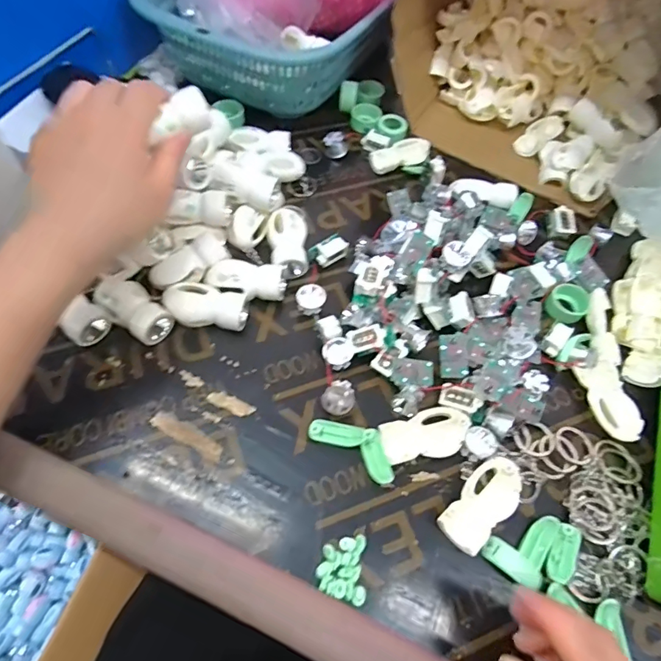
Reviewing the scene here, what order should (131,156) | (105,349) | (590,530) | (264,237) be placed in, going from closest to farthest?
(131,156) → (590,530) → (105,349) → (264,237)

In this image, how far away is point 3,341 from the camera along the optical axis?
0.858ft

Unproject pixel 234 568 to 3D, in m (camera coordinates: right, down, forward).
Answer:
(-0.063, 0.157, 0.296)

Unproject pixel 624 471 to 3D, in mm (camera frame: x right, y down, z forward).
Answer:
(219, 105, 335)

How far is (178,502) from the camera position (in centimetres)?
31.0

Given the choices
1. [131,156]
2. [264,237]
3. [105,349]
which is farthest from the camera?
[264,237]

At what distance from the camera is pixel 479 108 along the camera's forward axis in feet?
1.618

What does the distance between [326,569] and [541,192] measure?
16.49 inches

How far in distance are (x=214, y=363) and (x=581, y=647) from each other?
28.5cm

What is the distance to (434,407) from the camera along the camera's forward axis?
34.5 cm

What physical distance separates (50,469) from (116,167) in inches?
8.09

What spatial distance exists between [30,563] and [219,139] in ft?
2.678

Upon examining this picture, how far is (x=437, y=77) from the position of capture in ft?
1.701

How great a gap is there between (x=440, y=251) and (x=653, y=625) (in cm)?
29.5

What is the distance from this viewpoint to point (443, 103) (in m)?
0.518

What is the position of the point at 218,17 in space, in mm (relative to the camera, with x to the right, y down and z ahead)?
(-121, -336, 478)

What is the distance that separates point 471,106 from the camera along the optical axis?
495 millimetres

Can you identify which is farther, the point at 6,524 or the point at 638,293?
the point at 6,524

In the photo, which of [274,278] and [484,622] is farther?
[274,278]

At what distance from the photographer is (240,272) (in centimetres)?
37.5

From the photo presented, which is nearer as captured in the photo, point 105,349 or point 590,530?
point 590,530

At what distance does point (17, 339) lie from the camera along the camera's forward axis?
0.266 metres

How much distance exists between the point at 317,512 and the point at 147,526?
0.374 feet
